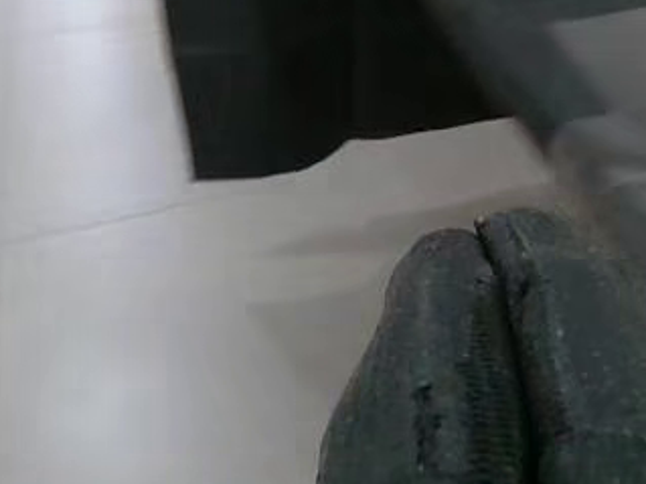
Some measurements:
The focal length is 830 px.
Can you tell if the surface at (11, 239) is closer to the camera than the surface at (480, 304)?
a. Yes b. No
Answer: b.
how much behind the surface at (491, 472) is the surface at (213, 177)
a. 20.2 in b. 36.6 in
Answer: b.
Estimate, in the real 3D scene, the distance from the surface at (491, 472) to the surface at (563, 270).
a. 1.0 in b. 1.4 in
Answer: a.
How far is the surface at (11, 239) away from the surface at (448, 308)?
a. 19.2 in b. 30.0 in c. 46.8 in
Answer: c.
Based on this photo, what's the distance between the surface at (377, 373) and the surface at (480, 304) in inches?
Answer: 0.5 in.
